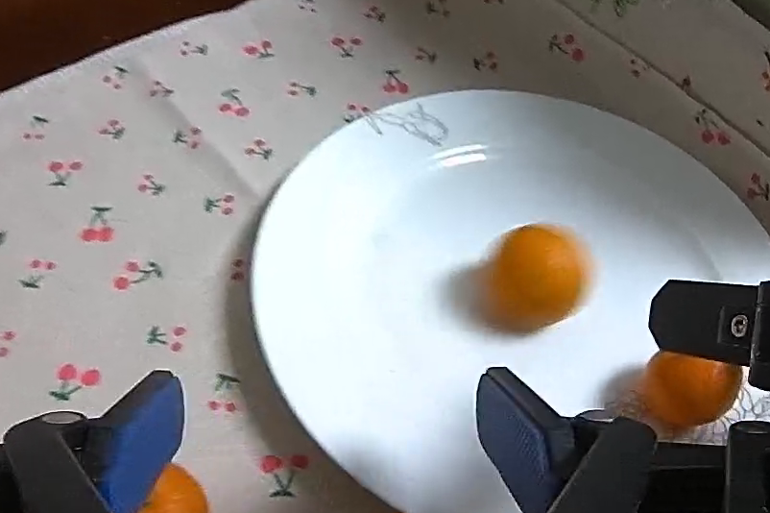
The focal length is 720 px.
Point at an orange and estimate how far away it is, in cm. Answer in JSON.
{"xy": [535, 278], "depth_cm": 23.0}
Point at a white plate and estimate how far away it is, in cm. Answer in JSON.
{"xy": [375, 234], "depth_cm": 26.8}
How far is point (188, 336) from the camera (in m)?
0.24
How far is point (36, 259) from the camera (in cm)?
25.8
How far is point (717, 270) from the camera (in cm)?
25.3
